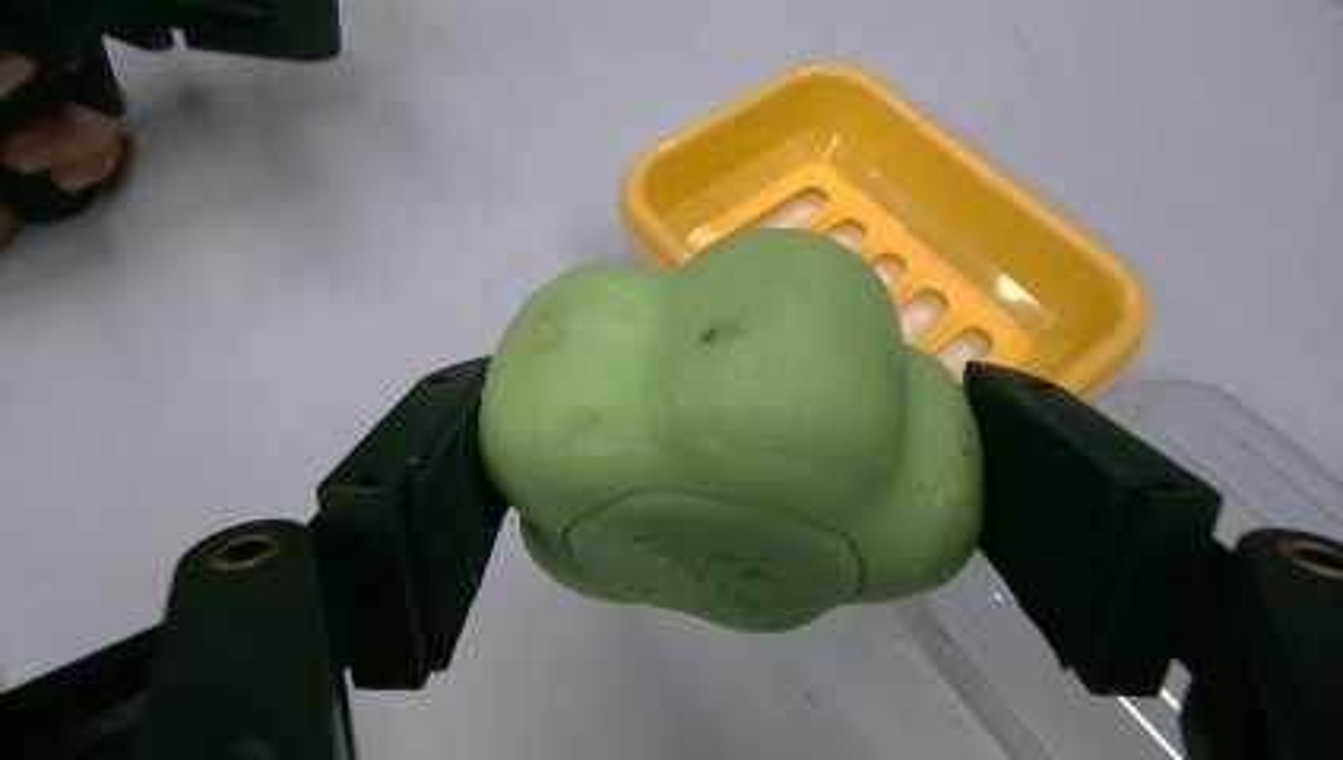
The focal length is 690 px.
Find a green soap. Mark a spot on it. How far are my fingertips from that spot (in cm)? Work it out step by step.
Where the fingertips would meet: pixel (724, 419), depth: about 11.2 cm
Green soap: pixel (736, 429), depth: about 6.6 cm
Forward = object depth - fingertip depth = 6.6 - 11.2 = -4.6 cm
Right of the fingertips: about -0.2 cm
Down from the fingertips: about -0.2 cm
Distance = sqrt(forward^2 + right^2 + down^2) = sqrt((-4.6)^2 + (-0.2)^2 + (-0.2)^2) = 4.6 cm
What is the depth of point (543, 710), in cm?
16.6
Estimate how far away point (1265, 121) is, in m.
0.246
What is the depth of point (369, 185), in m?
0.250
